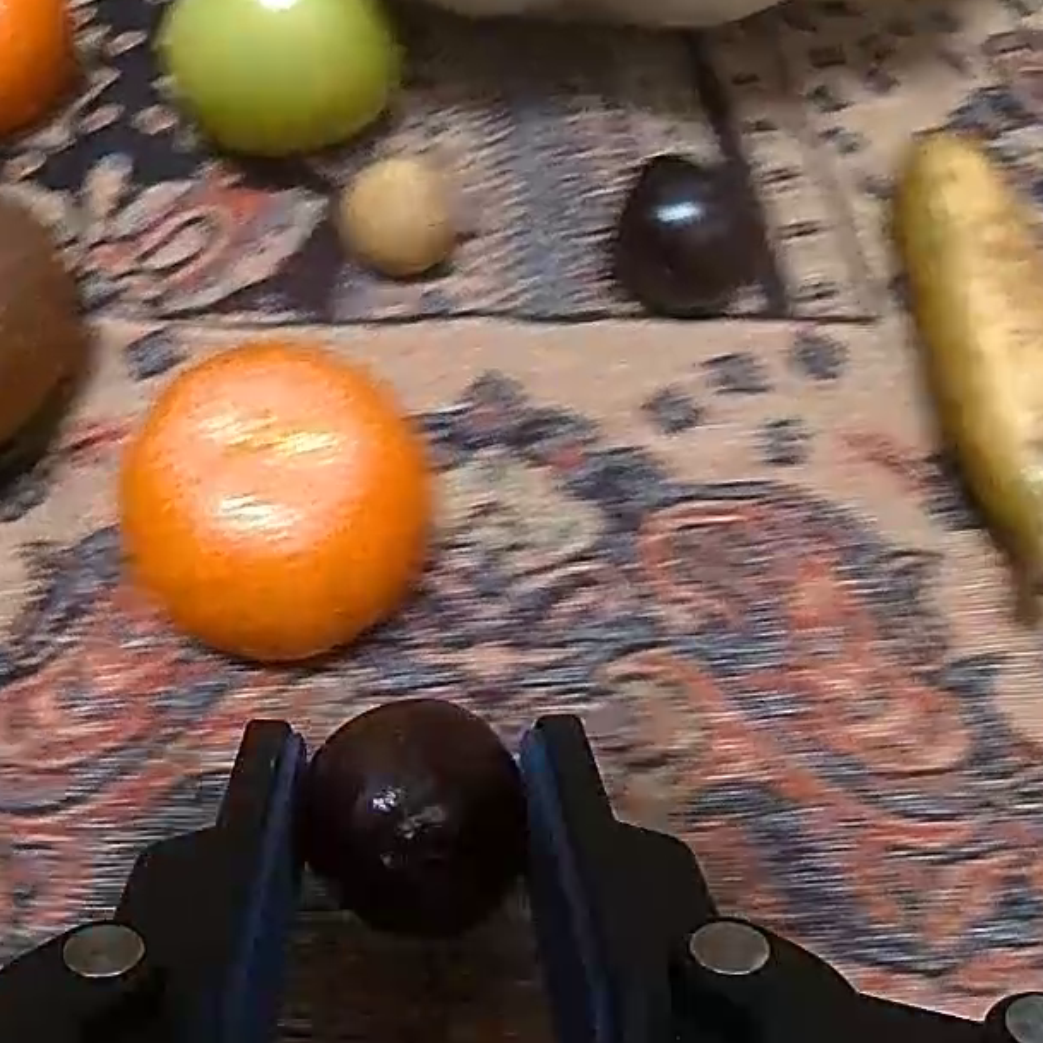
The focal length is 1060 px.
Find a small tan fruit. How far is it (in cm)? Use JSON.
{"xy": [398, 213], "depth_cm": 18.7}
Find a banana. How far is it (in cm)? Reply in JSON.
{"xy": [992, 357], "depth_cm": 15.9}
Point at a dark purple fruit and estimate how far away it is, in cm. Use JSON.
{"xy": [417, 816], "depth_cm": 10.4}
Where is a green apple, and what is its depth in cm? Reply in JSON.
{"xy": [278, 36], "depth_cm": 18.7}
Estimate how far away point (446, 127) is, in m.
0.22
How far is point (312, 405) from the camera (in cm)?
14.3
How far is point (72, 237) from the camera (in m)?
0.20
